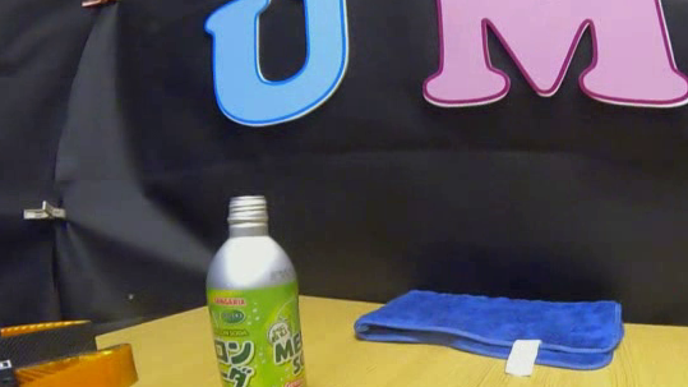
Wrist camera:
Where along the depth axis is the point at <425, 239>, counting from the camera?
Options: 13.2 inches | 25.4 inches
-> 25.4 inches
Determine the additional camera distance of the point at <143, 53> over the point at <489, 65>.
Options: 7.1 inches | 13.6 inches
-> 13.6 inches
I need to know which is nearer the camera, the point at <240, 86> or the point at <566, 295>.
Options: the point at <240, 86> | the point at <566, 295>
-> the point at <566, 295>
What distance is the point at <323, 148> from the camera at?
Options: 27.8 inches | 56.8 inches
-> 27.8 inches
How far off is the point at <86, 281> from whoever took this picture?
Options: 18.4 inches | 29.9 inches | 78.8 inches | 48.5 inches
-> 29.9 inches
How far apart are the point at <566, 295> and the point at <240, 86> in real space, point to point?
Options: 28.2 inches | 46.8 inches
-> 28.2 inches
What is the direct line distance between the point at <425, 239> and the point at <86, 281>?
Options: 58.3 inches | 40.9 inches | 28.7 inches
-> 28.7 inches
